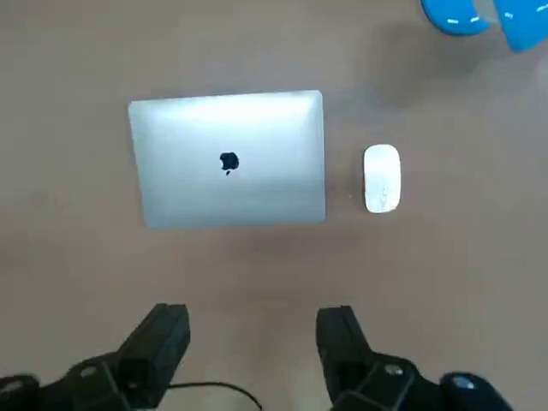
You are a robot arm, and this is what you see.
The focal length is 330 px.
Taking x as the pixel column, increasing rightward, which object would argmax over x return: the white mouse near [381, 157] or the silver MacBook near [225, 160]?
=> The white mouse
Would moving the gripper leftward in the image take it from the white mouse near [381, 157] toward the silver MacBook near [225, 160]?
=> Yes
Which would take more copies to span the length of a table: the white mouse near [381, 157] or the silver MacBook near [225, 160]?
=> The white mouse
